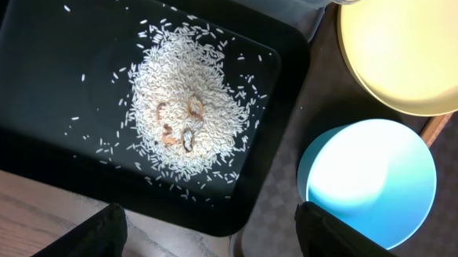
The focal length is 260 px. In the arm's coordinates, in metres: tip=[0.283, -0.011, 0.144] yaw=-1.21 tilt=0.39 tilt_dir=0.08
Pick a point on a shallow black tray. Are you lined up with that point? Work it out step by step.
Shallow black tray: at (13, 146)
Where the gripper would land: (191, 150)
Gap right in the picture ~ -0.161 m
Gap up in the picture ~ 0.003 m
Picture right, in the arm's axes = (cos(yaw), sin(yaw)) = (cos(-1.21), sin(-1.21)) = (0.353, -0.936)
Picture up, in the arm's axes = (-sin(yaw), cos(yaw)) = (0.936, 0.353)
Move = gap right * picture right + gap up * picture up = -0.161 * (0.353, -0.936) + 0.003 * (0.936, 0.353) = (-0.054, 0.152) m
Target = tip + move = (0.283, -0.011) + (-0.054, 0.152) = (0.229, 0.141) m
Length of the move = sqrt((-0.054)**2 + 0.152**2) = 0.161 m
Lined up (within 0.02 m)? 0.161 >= 0.02, so no
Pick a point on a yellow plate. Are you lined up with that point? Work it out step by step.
Yellow plate: at (398, 27)
Where the gripper would land: (191, 150)
Gap right in the picture ~ 0.205 m
Gap up in the picture ~ 0.120 m
Picture right, in the arm's axes = (cos(yaw), sin(yaw)) = (cos(-1.21), sin(-1.21)) = (0.353, -0.936)
Picture up, in the arm's axes = (-sin(yaw), cos(yaw)) = (0.936, 0.353)
Move = gap right * picture right + gap up * picture up = 0.205 * (0.353, -0.936) + 0.120 * (0.936, 0.353) = (0.185, -0.150) m
Target = tip + move = (0.283, -0.011) + (0.185, -0.150) = (0.468, -0.161) m
Length of the move = sqrt(0.185**2 + (-0.150)**2) = 0.238 m
Lined up (within 0.02 m)? 0.238 >= 0.02, so no
